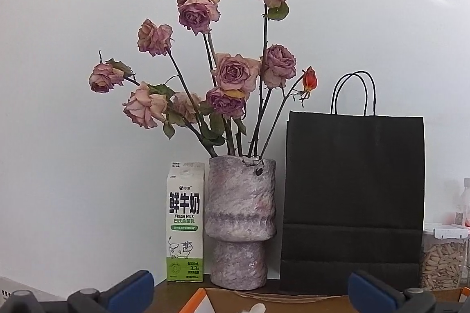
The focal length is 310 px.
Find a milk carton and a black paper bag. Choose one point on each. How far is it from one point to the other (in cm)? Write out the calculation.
Milk carton: pixel (184, 217), depth ≈ 56.2 cm
Black paper bag: pixel (355, 172), depth ≈ 50.5 cm
Offset in the image plane ≈ 31.4 cm
Depth offset = 56.2 - 50.5 = 5.7 cm
Distance = √(offset in the image plane² + depth offset²) = √(31.4² + 5.7²) = 31.9 cm
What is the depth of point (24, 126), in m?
0.741
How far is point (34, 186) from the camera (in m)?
0.737
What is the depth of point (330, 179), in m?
0.511
